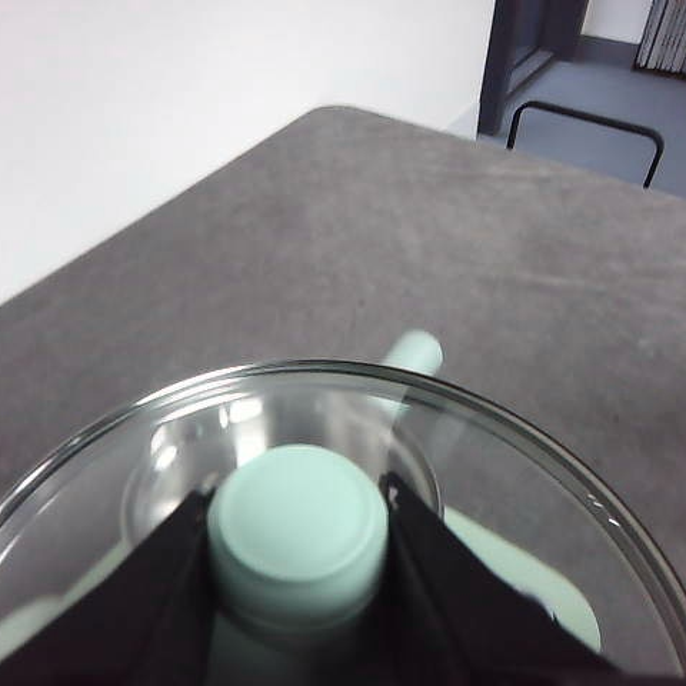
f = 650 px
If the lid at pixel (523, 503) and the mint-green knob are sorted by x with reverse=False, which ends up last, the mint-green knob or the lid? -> The lid
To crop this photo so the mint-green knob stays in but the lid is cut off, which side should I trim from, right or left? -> Right
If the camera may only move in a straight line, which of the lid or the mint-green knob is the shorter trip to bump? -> The mint-green knob
